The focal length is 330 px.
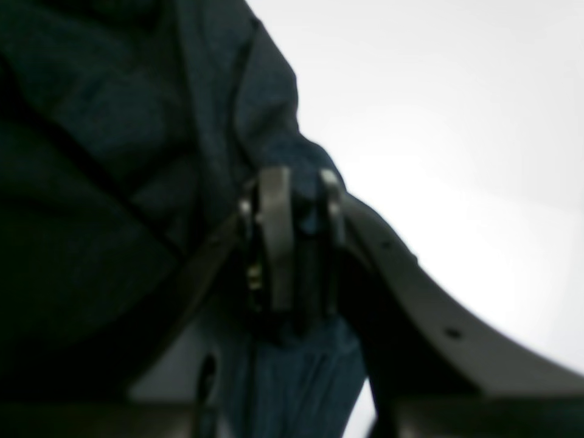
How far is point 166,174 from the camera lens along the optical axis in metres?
0.13

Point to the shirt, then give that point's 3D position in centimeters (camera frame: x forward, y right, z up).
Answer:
(64, 152), at (11.9, -7.9, 2.3)

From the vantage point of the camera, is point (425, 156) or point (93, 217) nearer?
point (93, 217)

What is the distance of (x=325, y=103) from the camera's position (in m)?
0.16

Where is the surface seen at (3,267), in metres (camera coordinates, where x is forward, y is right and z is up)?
(0.110, -0.093, -0.016)

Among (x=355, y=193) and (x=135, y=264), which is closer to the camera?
(x=135, y=264)

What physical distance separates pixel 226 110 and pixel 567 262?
0.671ft

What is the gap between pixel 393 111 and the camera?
17.1 centimetres

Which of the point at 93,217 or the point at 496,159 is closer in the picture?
the point at 93,217

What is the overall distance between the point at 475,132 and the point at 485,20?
0.08 m

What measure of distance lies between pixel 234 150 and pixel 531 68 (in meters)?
0.20

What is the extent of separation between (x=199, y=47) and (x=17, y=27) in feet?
0.20

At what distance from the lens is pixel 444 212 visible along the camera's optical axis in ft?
0.55

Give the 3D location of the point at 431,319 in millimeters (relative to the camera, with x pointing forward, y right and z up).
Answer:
(59, 25, -18)

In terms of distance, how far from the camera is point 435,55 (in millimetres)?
185

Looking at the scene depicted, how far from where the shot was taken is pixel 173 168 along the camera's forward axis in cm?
12.8

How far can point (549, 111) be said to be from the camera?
0.20m

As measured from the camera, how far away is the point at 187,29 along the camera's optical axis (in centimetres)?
13.2
